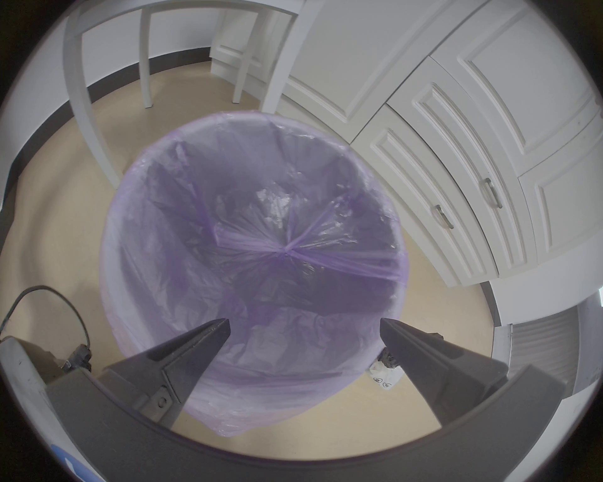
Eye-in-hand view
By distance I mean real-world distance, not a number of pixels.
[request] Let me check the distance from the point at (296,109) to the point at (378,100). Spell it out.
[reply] eleven inches
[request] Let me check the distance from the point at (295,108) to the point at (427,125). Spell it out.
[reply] seventeen inches
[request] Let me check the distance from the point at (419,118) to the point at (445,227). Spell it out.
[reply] fifteen inches
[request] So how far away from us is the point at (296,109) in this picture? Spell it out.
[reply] nineteen inches
